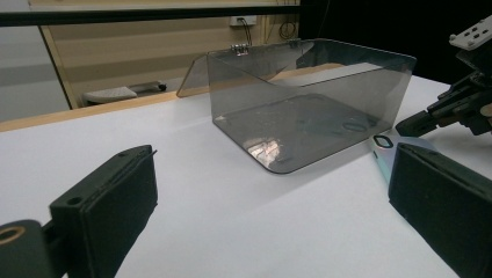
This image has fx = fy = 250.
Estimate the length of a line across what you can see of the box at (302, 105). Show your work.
Actual span ≈ 25.0 cm
Edge pixels: (213, 113), (401, 97)
Apparent span = √((401 - 213)² + (113 - 97)²) = 189 px
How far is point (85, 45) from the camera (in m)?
1.17
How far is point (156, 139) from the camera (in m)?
0.33
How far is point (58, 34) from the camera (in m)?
1.10
